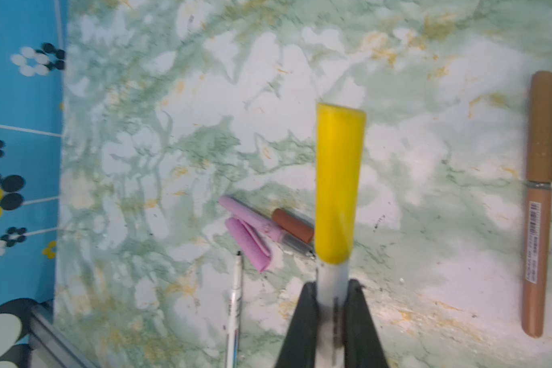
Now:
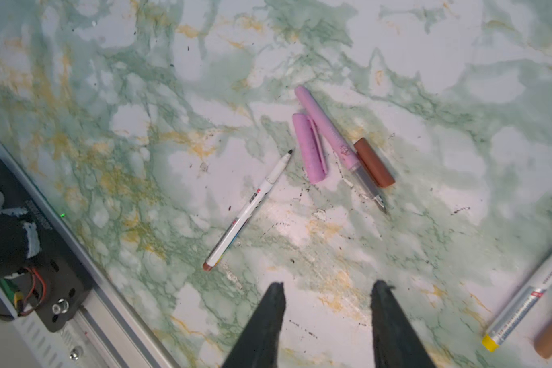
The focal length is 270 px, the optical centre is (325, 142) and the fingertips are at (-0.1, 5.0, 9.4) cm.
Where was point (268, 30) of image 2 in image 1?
[191, 169]
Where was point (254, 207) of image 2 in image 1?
[235, 317]
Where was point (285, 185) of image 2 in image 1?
[249, 283]
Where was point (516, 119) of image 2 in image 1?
[373, 115]
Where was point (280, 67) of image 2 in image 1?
[208, 190]
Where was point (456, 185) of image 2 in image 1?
[363, 202]
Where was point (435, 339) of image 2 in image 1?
out of view
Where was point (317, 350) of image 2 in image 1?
out of view
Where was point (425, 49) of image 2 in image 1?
[284, 109]
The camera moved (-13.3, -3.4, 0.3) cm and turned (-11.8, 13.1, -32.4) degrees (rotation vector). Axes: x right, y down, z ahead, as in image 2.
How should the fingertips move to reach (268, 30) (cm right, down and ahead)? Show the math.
Same point in image 1: (191, 169)
Lens distortion: small
With the camera's turn undone = (191, 169) rotated by (11.8, -13.1, 32.4) degrees = (124, 5)
Parallax in x = 124 - 268 = -144 px
Pixels from centre = 124 - 325 = -201 px
Depth = (focal length × move right - pixels from centre × move ahead) / parallax = (270 × (-13.3) - (-201) × 0.3) / (-144) = (-3591 - (-60.3)) / (-144) = -3530.7 / (-144) = 24.5 cm
Right of the camera ≈ -5.2 cm
Down from the camera ≈ -9.6 cm
From the fingertips = (right, down, depth) - fingertips = (-5.2, -9.6, 24.5) - (-0.1, 5.0, 9.4) = (-5.1, -14.6, 15.1) cm
Between the fingers? no
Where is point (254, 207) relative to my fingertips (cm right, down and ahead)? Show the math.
Same point in image 1: (235, 317)
Lens distortion: small
With the camera's turn undone = (235, 317) rotated by (11.8, -13.1, 32.4) degrees = (101, 174)
Parallax in x = 101 - 254 = -153 px
Pixels from centre = 101 - 325 = -224 px
Depth = (focal length × move right - pixels from centre × move ahead) / parallax = (270 × (-13.3) - (-224) × 0.3) / (-153) = (-3591 - (-67.2)) / (-153) = -3523.8 / (-153) = 23.0 cm
Right of the camera ≈ -6.1 cm
Down from the camera ≈ 5.2 cm
From the fingertips = (right, down, depth) - fingertips = (-6.1, 5.2, 23.0) - (-0.1, 5.0, 9.4) = (-6.0, 0.2, 13.6) cm
Between the fingers? no
